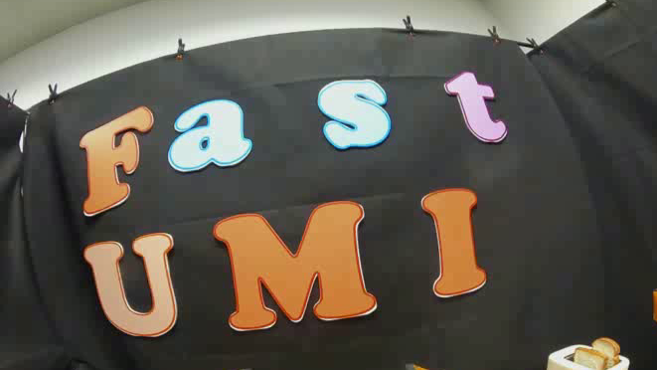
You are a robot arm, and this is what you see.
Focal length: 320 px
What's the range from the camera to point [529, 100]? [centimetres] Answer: The camera is 80.2 centimeters from point [529, 100].
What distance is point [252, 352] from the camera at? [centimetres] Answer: Depth: 64.8 centimeters.
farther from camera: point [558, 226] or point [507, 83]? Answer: Point [507, 83] lies farther out.
